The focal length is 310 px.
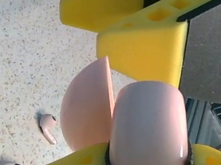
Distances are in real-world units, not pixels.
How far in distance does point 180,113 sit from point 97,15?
11.8 cm

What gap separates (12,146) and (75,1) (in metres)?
0.183

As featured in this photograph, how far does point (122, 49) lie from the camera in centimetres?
13.2

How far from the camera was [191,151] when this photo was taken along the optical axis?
0.083m

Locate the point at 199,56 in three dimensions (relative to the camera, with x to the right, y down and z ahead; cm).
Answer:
(3.9, -1.1, 13.2)

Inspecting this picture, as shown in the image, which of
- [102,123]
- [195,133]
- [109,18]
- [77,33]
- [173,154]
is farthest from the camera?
[195,133]

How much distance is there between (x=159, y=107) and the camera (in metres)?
0.080

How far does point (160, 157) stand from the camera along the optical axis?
2.95 inches

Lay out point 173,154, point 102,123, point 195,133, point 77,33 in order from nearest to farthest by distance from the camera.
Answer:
point 173,154
point 102,123
point 77,33
point 195,133

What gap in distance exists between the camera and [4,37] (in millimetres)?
338

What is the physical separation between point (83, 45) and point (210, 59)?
0.321 metres

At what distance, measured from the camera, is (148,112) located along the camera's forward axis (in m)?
0.079

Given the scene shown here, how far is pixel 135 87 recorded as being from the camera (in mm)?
85

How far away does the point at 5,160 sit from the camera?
29.8 centimetres

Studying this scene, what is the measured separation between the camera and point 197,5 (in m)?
0.128

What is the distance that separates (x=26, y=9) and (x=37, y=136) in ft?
0.494

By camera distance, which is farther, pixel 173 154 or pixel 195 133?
pixel 195 133

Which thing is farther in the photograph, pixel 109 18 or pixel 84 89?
pixel 109 18

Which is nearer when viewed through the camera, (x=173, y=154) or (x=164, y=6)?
(x=173, y=154)

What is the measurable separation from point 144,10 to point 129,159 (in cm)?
7.9

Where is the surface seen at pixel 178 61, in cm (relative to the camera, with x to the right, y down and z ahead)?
(2.8, -0.9, 12.8)

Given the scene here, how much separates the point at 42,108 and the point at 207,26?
0.841 ft

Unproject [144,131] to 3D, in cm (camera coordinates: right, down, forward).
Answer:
(0.9, 1.2, 7.7)
